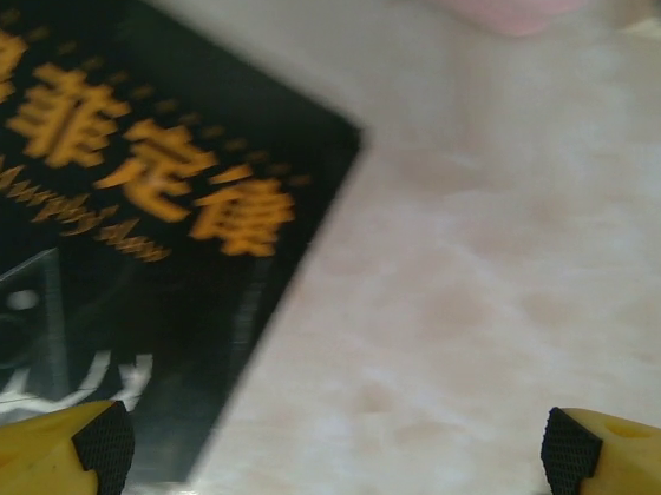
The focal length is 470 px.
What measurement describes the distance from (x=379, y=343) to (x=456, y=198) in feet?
0.224

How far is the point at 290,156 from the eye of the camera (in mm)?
161

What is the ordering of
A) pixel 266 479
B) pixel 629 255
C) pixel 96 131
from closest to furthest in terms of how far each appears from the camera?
pixel 96 131 < pixel 266 479 < pixel 629 255

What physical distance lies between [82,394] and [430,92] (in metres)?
0.169

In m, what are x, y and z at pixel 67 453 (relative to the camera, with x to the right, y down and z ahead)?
(-0.042, 0.033, 0.073)

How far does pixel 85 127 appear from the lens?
0.145 meters

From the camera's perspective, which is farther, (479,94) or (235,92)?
(479,94)

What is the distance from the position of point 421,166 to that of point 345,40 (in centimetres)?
5.7

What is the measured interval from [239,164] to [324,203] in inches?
1.26

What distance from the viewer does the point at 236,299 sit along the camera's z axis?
0.158m

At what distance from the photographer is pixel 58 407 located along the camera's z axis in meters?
0.145

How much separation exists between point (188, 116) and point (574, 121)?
0.547ft

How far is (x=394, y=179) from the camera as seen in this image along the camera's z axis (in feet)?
0.615

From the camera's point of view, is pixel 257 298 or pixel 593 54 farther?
pixel 593 54

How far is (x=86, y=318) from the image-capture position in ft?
0.481

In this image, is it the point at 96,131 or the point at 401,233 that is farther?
the point at 401,233

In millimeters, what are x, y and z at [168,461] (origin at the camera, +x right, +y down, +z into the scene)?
(-55, 73, 156)

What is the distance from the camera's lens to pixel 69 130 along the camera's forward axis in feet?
0.472

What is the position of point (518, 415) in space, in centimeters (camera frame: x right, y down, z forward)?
(8.6, 7.6, 20.7)

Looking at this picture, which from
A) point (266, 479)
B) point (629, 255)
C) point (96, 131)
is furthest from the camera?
point (629, 255)

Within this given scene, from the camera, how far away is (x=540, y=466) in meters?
0.211

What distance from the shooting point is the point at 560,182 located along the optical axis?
0.682 ft

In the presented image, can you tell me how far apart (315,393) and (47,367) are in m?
0.093
